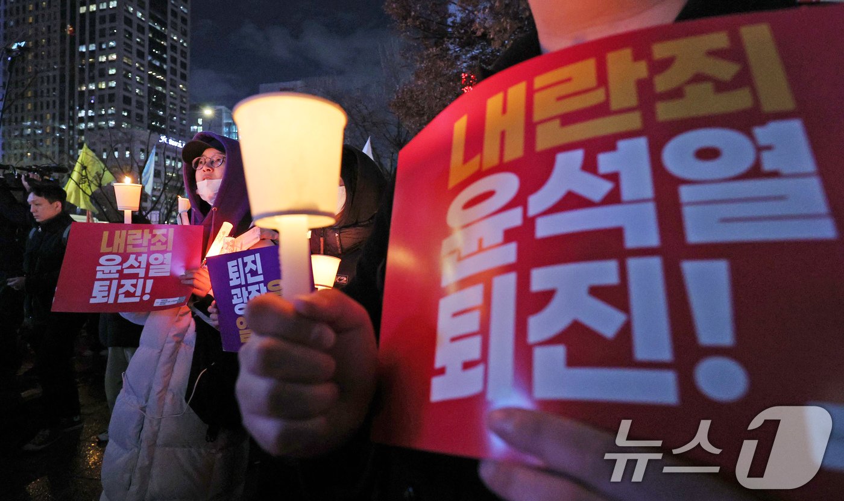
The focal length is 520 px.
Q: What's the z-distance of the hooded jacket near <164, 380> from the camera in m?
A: 1.696
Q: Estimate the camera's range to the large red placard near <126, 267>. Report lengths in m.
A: 1.666
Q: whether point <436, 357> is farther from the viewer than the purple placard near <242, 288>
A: No.
